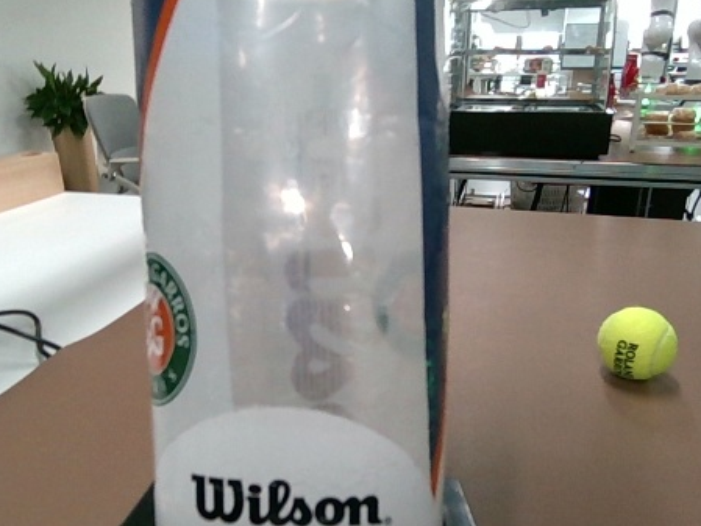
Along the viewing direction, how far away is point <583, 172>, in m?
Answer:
1.738 m.
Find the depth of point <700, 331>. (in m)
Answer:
0.664 m.
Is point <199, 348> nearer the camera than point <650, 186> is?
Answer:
Yes.
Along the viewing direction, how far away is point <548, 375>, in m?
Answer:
0.578 m.
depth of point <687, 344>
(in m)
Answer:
0.636 m.
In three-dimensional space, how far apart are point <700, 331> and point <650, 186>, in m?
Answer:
1.165 m.
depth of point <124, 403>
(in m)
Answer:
0.537 m.
